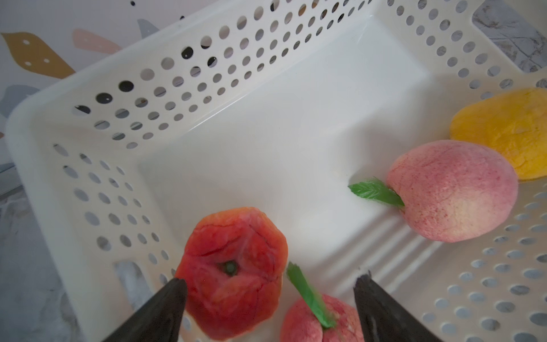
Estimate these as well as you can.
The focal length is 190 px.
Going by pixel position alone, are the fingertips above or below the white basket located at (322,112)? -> In the camera image, the fingertips are below the white basket located at (322,112).
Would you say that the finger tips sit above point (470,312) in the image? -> Yes.
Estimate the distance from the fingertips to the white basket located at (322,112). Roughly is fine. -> About 16 centimetres straight-line.
